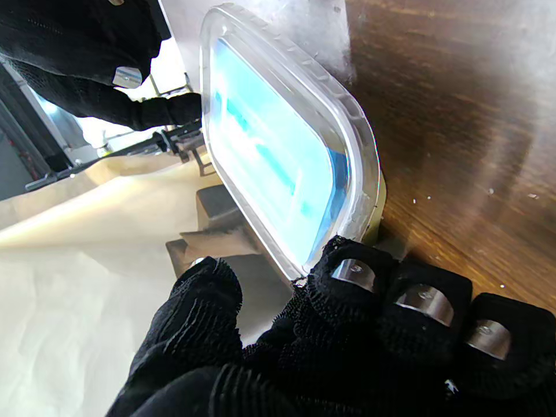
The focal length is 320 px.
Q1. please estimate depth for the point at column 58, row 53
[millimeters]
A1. approx. 176 millimeters

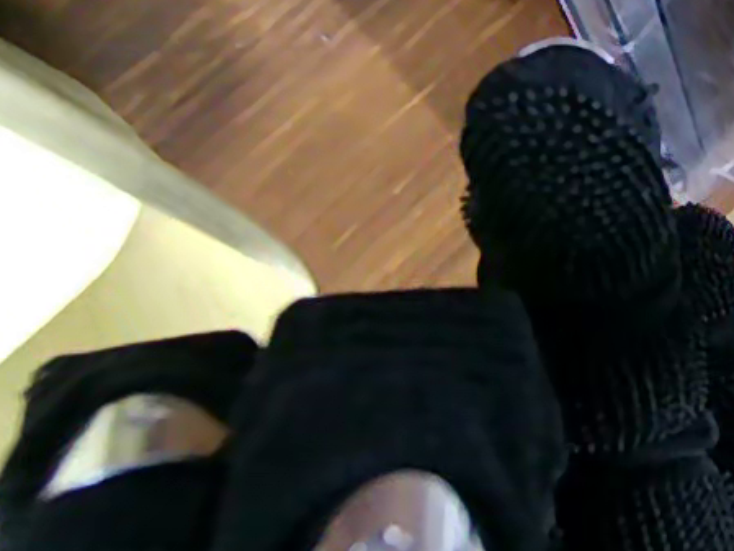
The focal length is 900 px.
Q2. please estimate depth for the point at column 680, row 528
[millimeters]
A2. approx. 76 millimeters

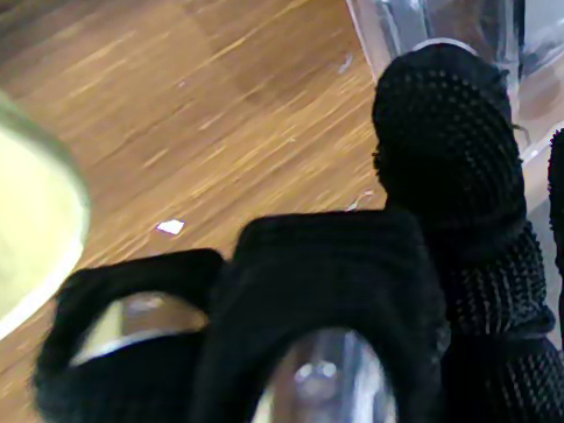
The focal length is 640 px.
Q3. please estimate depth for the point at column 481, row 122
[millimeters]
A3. approx. 71 millimeters

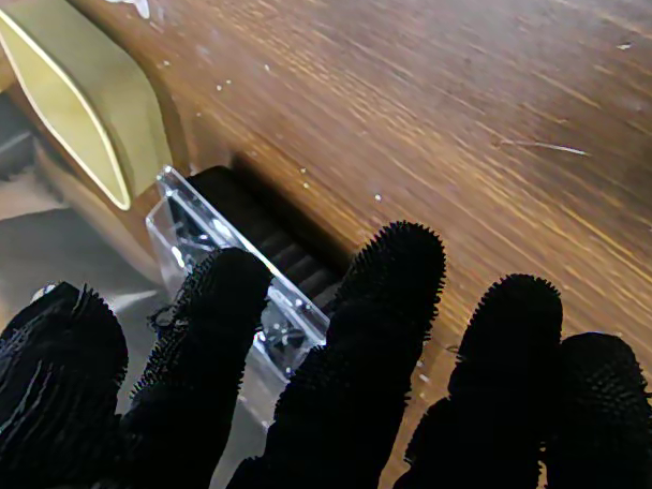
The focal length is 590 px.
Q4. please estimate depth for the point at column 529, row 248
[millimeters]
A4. approx. 188 millimeters

